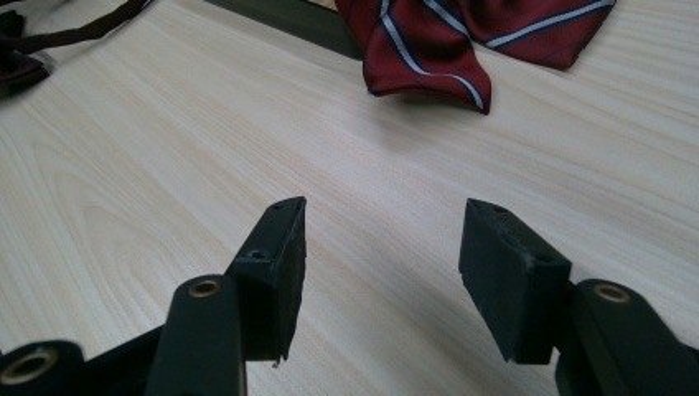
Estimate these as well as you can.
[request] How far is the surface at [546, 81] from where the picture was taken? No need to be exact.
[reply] roughly 17 cm
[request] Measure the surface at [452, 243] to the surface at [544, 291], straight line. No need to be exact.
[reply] roughly 8 cm
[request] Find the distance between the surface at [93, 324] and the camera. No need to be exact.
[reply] roughly 17 cm
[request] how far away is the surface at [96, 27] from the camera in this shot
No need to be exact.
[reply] roughly 28 cm
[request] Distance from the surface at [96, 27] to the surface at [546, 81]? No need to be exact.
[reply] roughly 32 cm
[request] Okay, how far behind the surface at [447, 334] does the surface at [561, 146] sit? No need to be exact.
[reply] roughly 2 cm
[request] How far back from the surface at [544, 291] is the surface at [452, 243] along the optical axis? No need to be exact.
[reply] roughly 8 cm
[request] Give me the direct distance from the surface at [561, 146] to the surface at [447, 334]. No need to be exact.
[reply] roughly 9 cm
